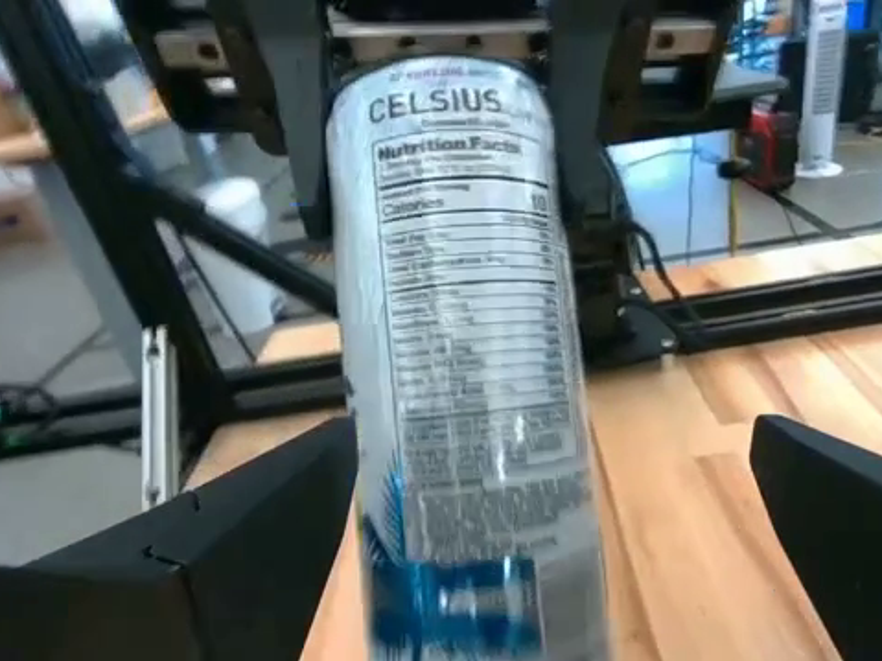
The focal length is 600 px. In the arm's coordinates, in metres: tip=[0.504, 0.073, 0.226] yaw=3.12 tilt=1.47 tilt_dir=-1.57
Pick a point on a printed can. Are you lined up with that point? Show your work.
Printed can: pixel (455, 350)
Going straight down, the gripper lands at: (583, 574)
Gap right in the image ≈ -0.019 m
Gap up in the image ≈ 0.021 m
Image right, in the arm's axes = (cos(yaw), sin(yaw)) = (cos(3.12), sin(3.12)) = (-1.000, 0.022)
Image up, in the arm's axes = (-sin(yaw), cos(yaw)) = (-0.022, -1.000)
Move = gap right × image right + gap up × image up = -0.019 × (-1.000, 0.022) + 0.021 × (-0.022, -1.000) = (0.019, -0.021) m
Target = tip + move = (0.504, 0.073) + (0.019, -0.021) = (0.523, 0.052) m
Distance to move = √(0.019² + (-0.021)²) = 0.028 m
Lined up (within 0.02 m)? 0.028 ≥ 0.02, so no
